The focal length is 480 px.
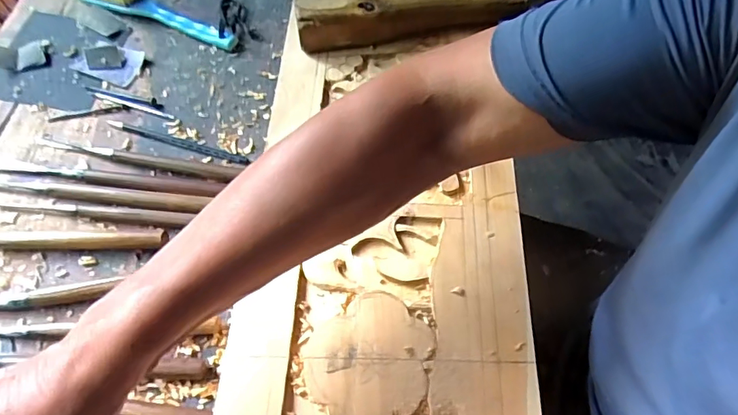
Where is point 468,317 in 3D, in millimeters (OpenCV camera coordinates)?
(87, 96, 410)

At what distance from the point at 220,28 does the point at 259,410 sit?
482 millimetres

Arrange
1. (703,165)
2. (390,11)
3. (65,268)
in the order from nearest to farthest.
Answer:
1. (703,165)
2. (65,268)
3. (390,11)

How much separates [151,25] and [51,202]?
269 millimetres

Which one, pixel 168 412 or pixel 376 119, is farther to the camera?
pixel 168 412

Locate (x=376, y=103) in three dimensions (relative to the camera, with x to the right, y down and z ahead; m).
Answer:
(0.005, -0.062, 0.293)

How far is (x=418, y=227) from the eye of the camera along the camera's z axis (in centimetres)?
45.7

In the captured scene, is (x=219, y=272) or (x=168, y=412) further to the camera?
(x=168, y=412)

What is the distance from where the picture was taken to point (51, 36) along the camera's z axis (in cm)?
64.6

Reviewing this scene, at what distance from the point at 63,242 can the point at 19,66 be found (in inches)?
10.02

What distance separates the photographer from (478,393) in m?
0.380

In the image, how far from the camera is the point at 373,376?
387 millimetres

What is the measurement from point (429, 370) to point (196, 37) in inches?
20.08

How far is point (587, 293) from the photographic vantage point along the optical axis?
554 millimetres

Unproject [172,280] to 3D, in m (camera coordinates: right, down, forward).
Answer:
(-0.106, 0.040, 0.273)

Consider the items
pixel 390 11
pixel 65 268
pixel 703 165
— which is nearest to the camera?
pixel 703 165

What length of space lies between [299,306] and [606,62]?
302mm

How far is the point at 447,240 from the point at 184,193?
0.916 ft

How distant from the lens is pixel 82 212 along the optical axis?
519mm

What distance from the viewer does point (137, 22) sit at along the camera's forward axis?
26.03 inches

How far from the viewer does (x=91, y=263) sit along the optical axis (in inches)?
19.57

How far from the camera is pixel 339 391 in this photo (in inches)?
15.05
